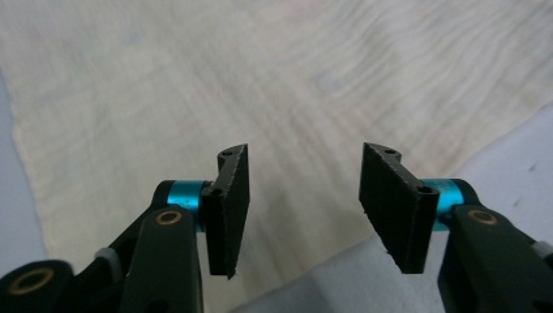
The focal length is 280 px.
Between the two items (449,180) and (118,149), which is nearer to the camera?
(449,180)

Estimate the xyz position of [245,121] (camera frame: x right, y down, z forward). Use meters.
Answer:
(-0.015, -0.017, 0.140)

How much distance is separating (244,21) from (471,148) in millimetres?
141

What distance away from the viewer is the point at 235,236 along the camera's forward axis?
7.8 centimetres

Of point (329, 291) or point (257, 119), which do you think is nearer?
point (329, 291)

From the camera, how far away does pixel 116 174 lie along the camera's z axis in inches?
5.23

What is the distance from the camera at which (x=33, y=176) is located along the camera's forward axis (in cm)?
13.6

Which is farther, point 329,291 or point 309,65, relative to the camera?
point 309,65

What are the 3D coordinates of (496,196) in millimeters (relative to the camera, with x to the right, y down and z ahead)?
(89, 16, 114)

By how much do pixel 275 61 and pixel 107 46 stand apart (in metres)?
0.11

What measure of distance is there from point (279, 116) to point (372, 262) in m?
0.08

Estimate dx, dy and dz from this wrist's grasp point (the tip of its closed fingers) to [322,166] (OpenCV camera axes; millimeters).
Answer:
(12, -2, 13)

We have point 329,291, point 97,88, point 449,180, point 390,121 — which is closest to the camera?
point 449,180

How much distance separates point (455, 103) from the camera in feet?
0.44

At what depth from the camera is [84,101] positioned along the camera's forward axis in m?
0.15

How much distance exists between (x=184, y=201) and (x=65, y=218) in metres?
0.09

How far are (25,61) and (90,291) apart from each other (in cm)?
18.8

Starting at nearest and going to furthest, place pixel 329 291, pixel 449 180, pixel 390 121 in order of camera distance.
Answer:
pixel 449 180 < pixel 329 291 < pixel 390 121

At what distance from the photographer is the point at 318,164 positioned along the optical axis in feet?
0.41

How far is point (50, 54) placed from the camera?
0.17m

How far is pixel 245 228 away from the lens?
0.381ft

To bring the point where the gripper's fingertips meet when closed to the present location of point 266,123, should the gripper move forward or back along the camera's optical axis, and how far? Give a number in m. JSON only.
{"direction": "forward", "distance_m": 0.026}

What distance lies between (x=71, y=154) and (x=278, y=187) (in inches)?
4.16

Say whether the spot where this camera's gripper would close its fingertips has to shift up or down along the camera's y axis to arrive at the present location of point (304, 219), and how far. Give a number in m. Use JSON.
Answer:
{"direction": "down", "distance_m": 0.019}

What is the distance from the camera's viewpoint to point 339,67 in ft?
0.49

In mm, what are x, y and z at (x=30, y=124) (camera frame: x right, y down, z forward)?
(-132, -17, 151)

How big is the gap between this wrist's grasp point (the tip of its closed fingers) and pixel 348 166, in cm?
2.6
